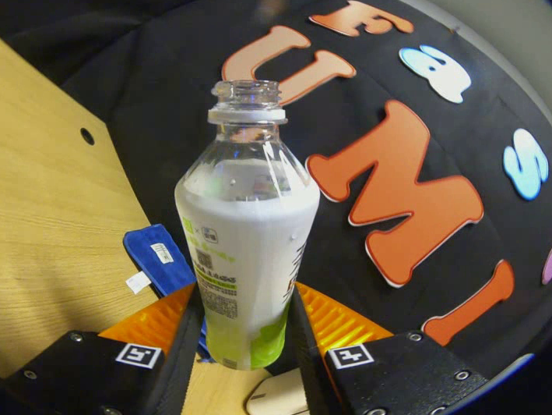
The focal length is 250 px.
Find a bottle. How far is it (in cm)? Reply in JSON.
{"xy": [247, 188], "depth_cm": 8.1}
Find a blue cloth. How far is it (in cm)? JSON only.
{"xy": [170, 275], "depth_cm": 41.5}
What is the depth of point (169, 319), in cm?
9.5
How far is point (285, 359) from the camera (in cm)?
39.0
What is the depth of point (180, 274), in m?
0.44
